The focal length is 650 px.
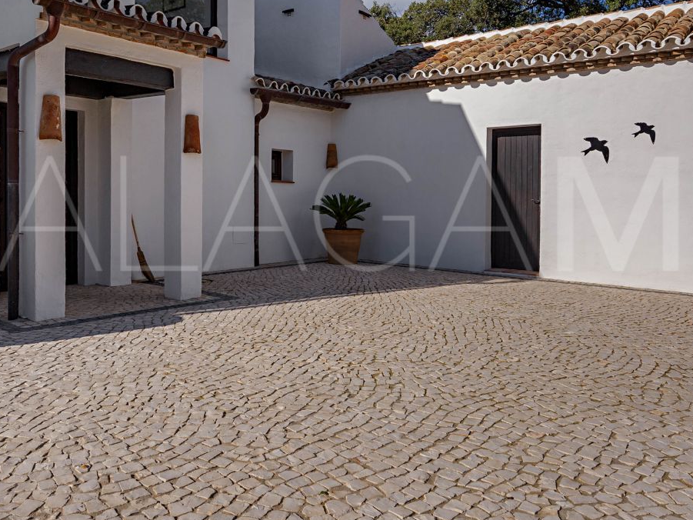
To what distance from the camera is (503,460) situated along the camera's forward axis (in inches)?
116

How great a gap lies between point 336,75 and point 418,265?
3598 millimetres

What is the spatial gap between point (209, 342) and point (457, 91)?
6.03m

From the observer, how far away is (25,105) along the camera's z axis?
211 inches

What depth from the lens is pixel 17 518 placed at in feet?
7.75

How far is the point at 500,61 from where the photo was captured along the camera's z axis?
346 inches

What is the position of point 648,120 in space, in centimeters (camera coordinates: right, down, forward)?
(364, -170, 775)

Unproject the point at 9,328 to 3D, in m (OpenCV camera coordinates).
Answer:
(-2.71, 0.53, 5.30)

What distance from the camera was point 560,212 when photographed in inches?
337

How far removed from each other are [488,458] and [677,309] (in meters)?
4.63

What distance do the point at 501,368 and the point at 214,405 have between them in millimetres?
1923

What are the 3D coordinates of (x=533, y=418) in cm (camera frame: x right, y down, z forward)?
(98, 81, 347)

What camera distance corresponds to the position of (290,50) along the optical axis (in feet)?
38.1

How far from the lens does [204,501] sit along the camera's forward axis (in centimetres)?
251

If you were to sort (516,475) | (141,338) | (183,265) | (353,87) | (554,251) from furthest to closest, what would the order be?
1. (353,87)
2. (554,251)
3. (183,265)
4. (141,338)
5. (516,475)

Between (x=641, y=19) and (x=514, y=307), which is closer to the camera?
(x=514, y=307)

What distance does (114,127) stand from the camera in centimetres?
742

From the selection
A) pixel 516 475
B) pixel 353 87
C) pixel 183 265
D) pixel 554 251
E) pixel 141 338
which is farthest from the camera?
pixel 353 87

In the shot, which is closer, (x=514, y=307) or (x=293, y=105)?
(x=514, y=307)

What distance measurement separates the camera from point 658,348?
16.6ft

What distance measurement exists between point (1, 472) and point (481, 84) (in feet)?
26.2

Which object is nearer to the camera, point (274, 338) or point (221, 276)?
point (274, 338)

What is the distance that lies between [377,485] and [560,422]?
122cm
